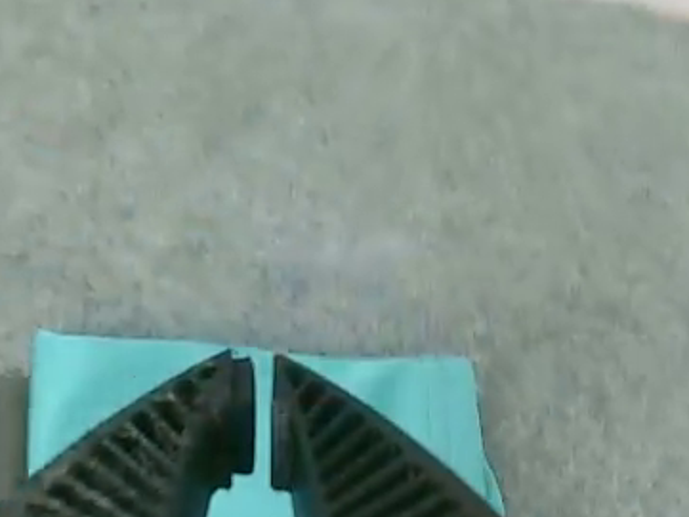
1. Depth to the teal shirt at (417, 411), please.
about 0.309m
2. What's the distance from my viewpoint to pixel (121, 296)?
about 0.321m
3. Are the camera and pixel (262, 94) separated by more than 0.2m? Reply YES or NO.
YES
